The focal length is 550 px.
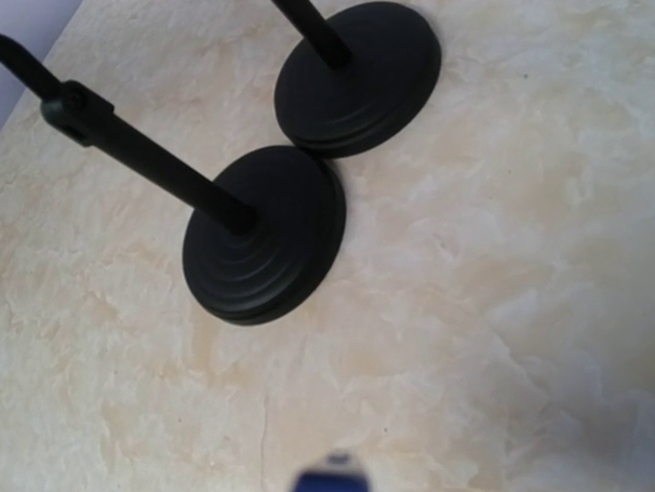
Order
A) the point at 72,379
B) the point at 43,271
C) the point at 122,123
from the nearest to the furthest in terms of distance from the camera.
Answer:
the point at 122,123, the point at 72,379, the point at 43,271

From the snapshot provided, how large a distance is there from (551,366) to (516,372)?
1.5 centimetres

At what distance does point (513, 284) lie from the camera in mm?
240

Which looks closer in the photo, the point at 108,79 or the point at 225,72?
the point at 225,72

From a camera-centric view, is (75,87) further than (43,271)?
No

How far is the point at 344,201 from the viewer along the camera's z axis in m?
0.306

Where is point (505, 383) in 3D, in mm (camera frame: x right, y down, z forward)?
(76, 58, 225)

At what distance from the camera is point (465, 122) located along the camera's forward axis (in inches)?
11.32

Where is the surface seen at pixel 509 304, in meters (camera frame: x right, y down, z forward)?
(0.081, 0.026, 0.238)

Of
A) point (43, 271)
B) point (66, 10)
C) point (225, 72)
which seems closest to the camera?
point (225, 72)

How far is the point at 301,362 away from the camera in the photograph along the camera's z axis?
11.16 inches

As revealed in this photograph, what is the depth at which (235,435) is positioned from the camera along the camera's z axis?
0.287 meters

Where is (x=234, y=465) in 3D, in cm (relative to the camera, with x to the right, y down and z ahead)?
(-5.0, 11.7, 28.0)

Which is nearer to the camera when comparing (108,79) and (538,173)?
(538,173)

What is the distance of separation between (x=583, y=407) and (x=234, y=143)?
0.281m

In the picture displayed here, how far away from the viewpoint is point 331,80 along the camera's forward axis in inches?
12.89

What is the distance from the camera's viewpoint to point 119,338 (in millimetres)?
368

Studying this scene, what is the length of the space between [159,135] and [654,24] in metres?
0.363

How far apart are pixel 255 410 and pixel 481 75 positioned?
8.70 inches

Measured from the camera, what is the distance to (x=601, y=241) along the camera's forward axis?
22.6 centimetres

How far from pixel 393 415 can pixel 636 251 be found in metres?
0.129

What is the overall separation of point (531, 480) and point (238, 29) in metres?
0.397

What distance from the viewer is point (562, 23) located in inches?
10.96
